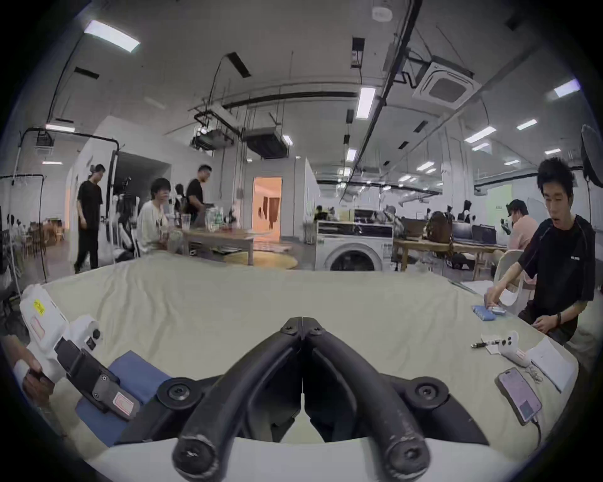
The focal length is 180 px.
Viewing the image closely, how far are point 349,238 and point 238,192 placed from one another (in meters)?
5.797

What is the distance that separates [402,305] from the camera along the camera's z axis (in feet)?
1.792

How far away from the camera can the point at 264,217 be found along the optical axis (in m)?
6.606

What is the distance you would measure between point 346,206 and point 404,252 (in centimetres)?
644.4

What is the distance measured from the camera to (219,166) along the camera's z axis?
566.2 centimetres

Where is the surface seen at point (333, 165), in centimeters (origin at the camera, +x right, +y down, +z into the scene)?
(146.8, -345.5, 760.8)

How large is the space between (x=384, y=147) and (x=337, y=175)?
2.834 meters

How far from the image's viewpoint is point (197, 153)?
469.6cm

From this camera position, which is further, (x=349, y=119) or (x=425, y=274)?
(x=349, y=119)

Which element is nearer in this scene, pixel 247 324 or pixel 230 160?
pixel 247 324

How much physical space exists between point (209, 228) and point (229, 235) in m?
0.181

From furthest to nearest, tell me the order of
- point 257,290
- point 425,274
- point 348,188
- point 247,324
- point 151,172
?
point 348,188, point 151,172, point 425,274, point 257,290, point 247,324

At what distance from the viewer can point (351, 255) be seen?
130.9cm

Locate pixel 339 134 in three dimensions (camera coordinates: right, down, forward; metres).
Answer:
(1.707, -4.756, 6.912)

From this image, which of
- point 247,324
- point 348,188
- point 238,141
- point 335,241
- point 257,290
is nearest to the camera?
point 247,324

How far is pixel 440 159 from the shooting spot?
5.049 m

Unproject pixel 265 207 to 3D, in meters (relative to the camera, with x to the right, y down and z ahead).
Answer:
(-1.365, -1.256, 6.564)

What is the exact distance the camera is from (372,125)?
13.561 feet

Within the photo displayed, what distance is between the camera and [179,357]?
0.842 feet

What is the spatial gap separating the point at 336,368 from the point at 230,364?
32.0cm

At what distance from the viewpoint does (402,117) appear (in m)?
5.157

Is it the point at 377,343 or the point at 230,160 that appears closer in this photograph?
the point at 377,343

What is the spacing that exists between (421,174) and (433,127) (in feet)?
7.558
